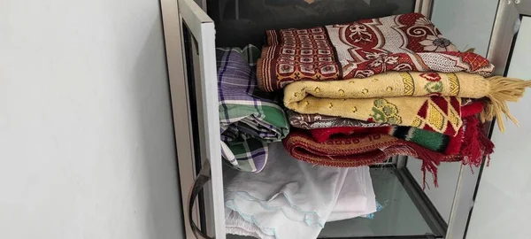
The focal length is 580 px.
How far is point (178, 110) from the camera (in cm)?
96.7
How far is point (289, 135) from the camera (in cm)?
86.4
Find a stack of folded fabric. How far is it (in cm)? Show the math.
Pixel: (382, 93)
Edges: (257, 77), (515, 119)
Size in the image = sqrt((515 - 257)^2 + (119 - 77)^2) = 261 px
Actual size: about 38.2 cm
Depth = focal length * actual size / size in the image = 580 * 38.2 / 261 = 84.9 cm
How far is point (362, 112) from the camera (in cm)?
82.2
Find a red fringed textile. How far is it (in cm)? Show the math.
Pixel: (388, 145)
Edges: (287, 149), (492, 143)
Size in the image = sqrt((492 - 287)^2 + (149 - 143)^2) = 205 px
Actual size: about 31.0 cm
Depth = focal length * actual size / size in the image = 580 * 31.0 / 205 = 87.7 cm
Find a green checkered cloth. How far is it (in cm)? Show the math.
Pixel: (246, 111)
Edges: (234, 48), (257, 172)
Size in the image = sqrt((257 - 234)^2 + (172 - 48)^2) = 126 px
Actual size: about 18.6 cm
Depth = focal length * actual size / size in the image = 580 * 18.6 / 126 = 85.6 cm
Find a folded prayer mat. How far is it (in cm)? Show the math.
Pixel: (361, 52)
Edges: (258, 59), (487, 59)
Size in the image = 487 - 258 = 229 px
Actual size: about 36.4 cm
Depth = focal length * actual size / size in the image = 580 * 36.4 / 229 = 92.2 cm
